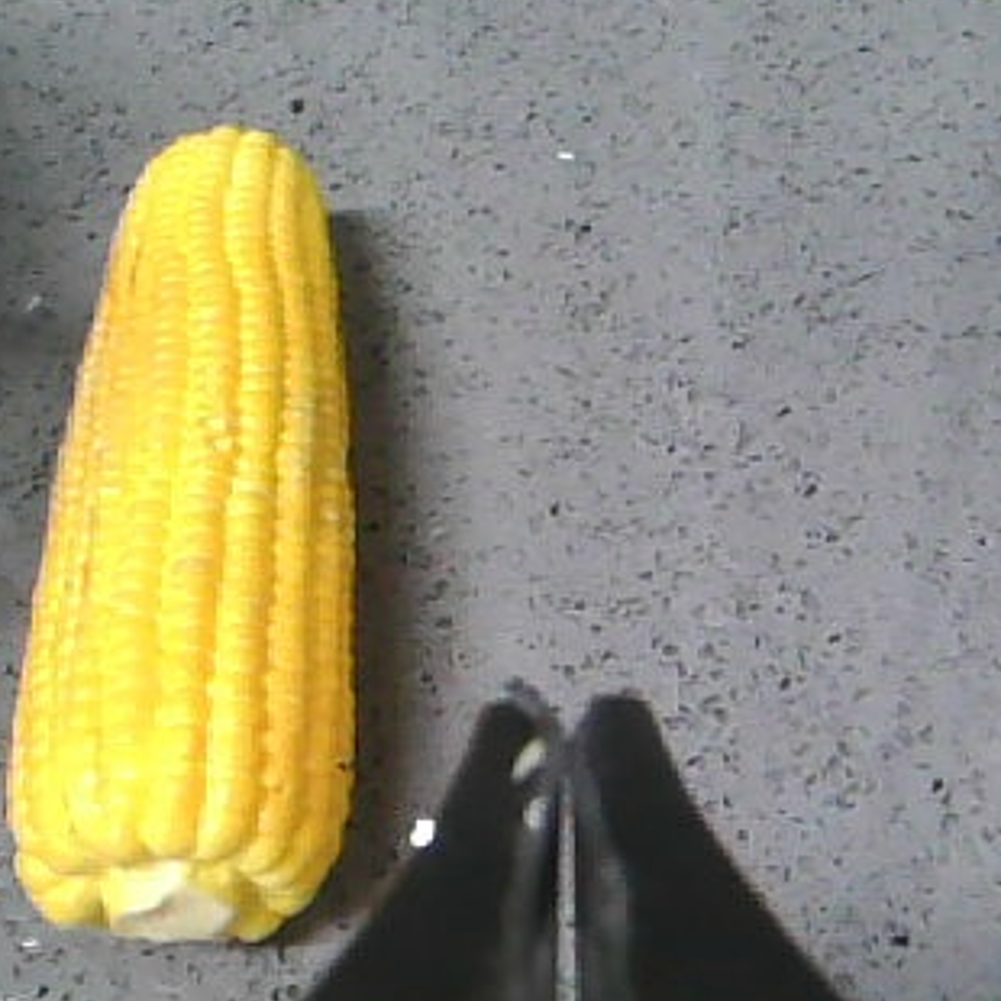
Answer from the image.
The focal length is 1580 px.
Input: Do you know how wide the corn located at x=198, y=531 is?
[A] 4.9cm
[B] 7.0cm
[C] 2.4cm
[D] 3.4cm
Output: A
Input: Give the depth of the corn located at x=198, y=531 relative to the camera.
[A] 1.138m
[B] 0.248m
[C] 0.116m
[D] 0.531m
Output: B
